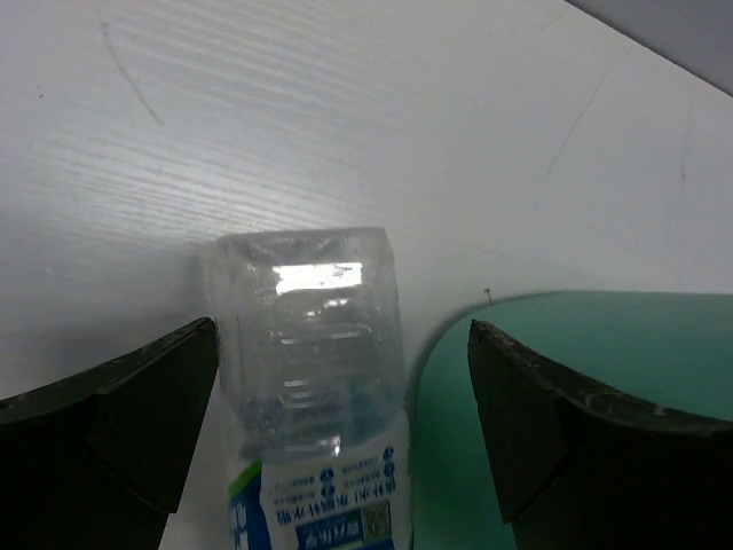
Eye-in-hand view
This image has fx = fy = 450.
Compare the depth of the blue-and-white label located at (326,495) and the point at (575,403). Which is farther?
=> blue-and-white label located at (326,495)
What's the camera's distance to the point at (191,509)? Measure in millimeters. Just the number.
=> 182
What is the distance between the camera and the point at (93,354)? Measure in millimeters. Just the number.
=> 166
